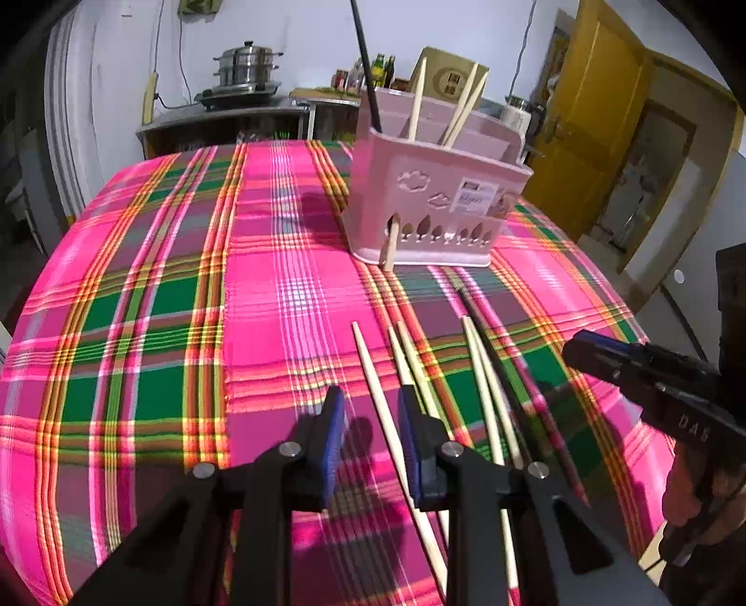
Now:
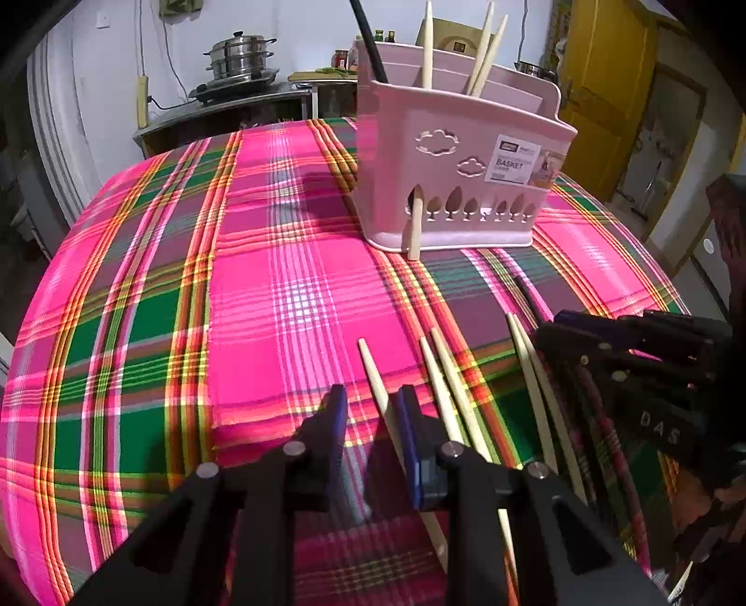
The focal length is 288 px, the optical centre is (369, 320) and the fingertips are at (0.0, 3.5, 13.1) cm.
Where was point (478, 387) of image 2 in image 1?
[431, 366]
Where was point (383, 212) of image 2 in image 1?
[367, 232]
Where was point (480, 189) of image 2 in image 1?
[445, 218]
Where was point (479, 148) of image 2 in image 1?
[446, 187]
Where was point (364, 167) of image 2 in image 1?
[354, 193]
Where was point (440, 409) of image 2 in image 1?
[401, 379]
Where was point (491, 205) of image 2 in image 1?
[454, 231]
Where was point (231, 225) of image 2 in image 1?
[241, 230]
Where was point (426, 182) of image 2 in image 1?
[403, 211]
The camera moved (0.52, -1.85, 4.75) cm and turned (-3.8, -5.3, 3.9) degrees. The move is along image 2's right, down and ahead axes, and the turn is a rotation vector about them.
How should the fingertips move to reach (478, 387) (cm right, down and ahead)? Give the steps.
In image 1: (431, 366)
Lens distortion: small
Corrected for the turn = (431, 366) rotated by (3.8, 5.3, -3.9) degrees = (461, 342)
Parallax in y = 342 − 387 = -45 px
Pixels from centre = 342 − 320 = 22 px
Depth = (focal length × move down − pixels from centre × move ahead) / parallax = (288 × (-1.85) − 22 × 4.75) / (-45) = (-532.8 − 104.5) / (-45) = -637.3 / (-45) = 14.2 cm
Right of the camera ≈ 5.8 cm
Down from the camera ≈ 3.6 cm
Offset = (right, down, depth) − fingertips = (5.8, 3.6, 14.2) − (0.0, 3.5, 13.1) = (5.8, 0.1, 1.1) cm
Between the fingers? no
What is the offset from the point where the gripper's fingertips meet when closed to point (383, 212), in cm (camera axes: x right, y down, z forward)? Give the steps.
In image 1: (367, 232)
Lens distortion: small
Corrected for the turn = (367, 232) rotated by (3.8, 5.3, -3.9) degrees = (387, 210)
Parallax in x = 387 − 383 = 4 px, too small to triangulate
Estimated depth ≈ 17.4 cm
Right of the camera ≈ 0.9 cm
Down from the camera ≈ -6.8 cm
Offset = (right, down, depth) − fingertips = (0.9, -6.8, 17.4) − (0.0, 3.5, 13.1) = (0.9, -10.3, 4.3) cm
Between the fingers? no
